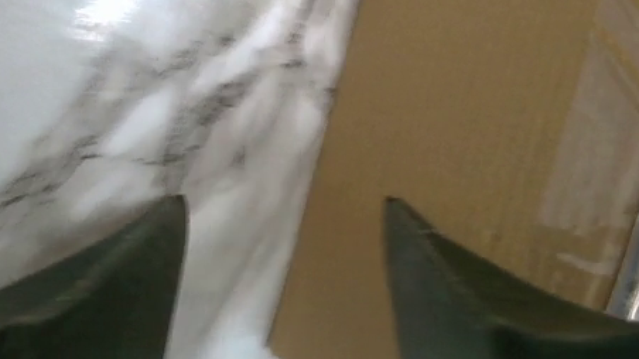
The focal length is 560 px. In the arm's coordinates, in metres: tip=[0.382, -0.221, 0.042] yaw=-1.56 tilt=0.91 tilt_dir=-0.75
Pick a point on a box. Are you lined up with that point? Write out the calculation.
Box: pixel (542, 13)
Where the gripper would land, going straight down: (231, 186)
Error right in the picture ≈ 0.057 m
Error up in the picture ≈ 0.051 m
Picture right, in the arm's axes = (cos(yaw), sin(yaw)) = (cos(-1.56), sin(-1.56)) = (0.011, -1.000)
Picture up, in the arm's axes = (-sin(yaw), cos(yaw)) = (1.000, 0.011)
Move = error right * picture right + error up * picture up = 0.057 * (0.011, -1.000) + 0.051 * (1.000, 0.011) = (0.052, -0.056) m
New position = tip + move = (0.382, -0.221) + (0.052, -0.056) = (0.434, -0.277) m
Distance to move = sqrt(0.052^2 + (-0.056)^2) = 0.076 m
Lined up (within 0.02 m)? 0.076 >= 0.02, so no
